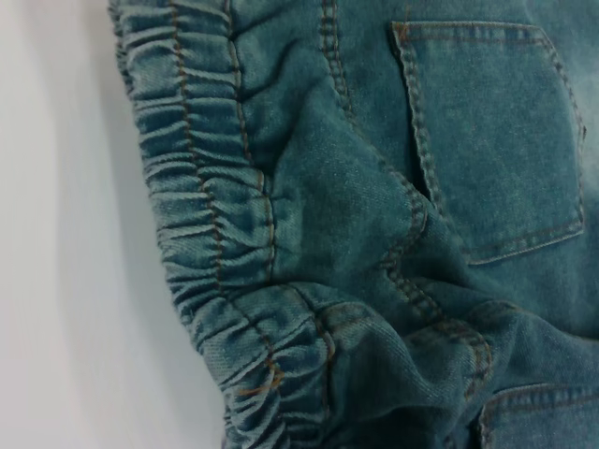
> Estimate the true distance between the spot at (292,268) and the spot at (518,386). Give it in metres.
approx. 0.115 metres
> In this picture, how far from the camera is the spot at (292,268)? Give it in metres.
approx. 0.206 metres
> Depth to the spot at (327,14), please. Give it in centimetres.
approx. 23.6 centimetres
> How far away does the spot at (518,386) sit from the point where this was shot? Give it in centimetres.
approx. 24.3 centimetres
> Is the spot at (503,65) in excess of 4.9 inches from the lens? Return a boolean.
true
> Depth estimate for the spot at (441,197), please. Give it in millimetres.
approx. 252 millimetres
